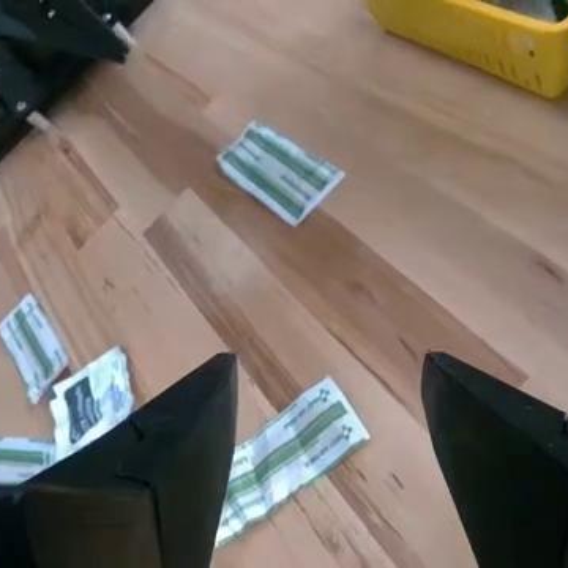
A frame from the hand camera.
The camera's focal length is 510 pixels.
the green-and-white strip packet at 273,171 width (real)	3.9cm
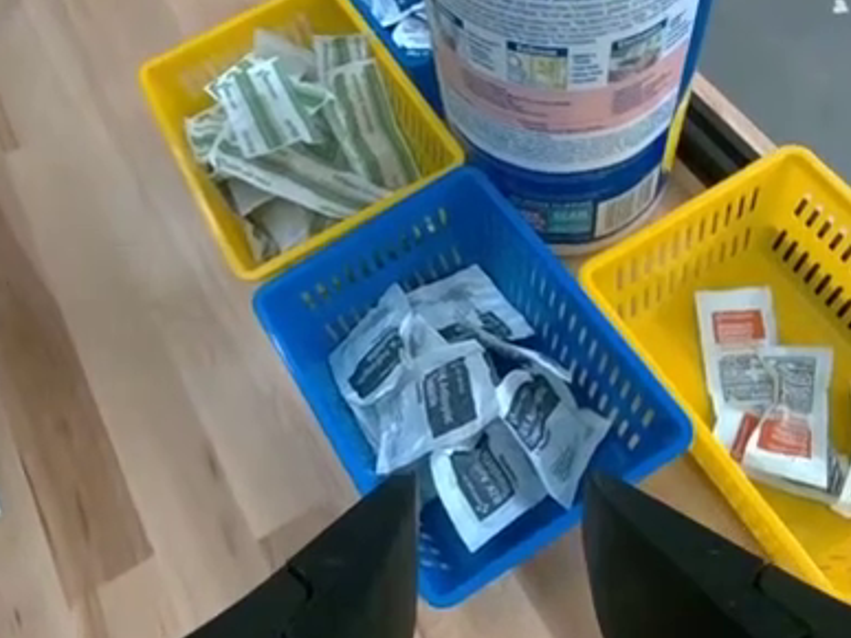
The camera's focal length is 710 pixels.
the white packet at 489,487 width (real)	4.1cm
